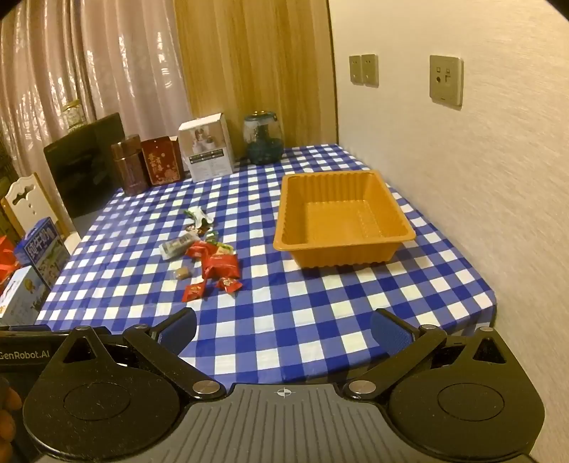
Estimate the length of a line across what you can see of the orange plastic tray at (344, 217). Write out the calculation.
True span ≈ 21.2 cm
Edge pixels: (277, 222), (404, 215)
Span in the image = √((404 - 277)² + (222 - 215)²) = 127 px
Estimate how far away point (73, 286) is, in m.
0.45
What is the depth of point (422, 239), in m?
0.45
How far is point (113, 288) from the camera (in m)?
0.44
